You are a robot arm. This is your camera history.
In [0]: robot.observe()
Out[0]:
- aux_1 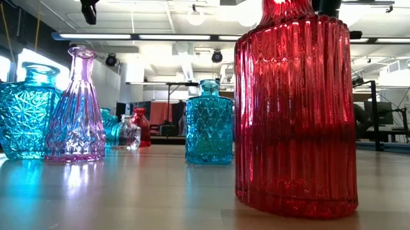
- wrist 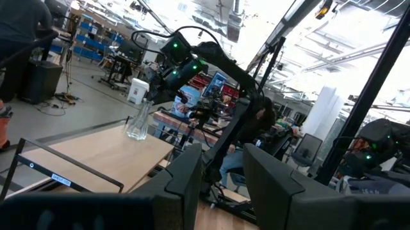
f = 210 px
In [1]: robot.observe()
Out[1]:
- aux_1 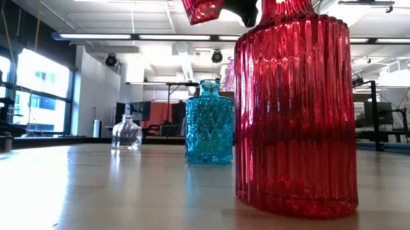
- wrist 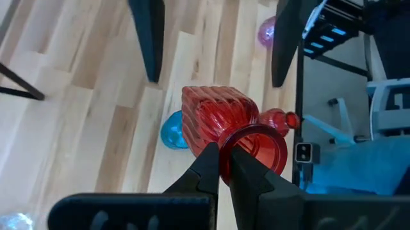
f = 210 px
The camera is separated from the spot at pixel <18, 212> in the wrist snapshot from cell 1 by 0.3 m.
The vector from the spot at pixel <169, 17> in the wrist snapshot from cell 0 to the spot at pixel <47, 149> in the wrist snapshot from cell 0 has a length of 5.2 m.
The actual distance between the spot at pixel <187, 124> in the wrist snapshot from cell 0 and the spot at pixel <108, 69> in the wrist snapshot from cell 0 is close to 4.6 m.
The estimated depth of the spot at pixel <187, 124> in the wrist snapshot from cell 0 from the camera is 1.9 m.
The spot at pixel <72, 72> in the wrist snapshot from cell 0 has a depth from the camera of 5.0 m.
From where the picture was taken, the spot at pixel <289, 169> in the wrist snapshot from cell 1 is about 0.5 m away.
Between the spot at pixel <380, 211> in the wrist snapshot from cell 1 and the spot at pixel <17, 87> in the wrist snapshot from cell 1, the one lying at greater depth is the spot at pixel <17, 87> in the wrist snapshot from cell 1.
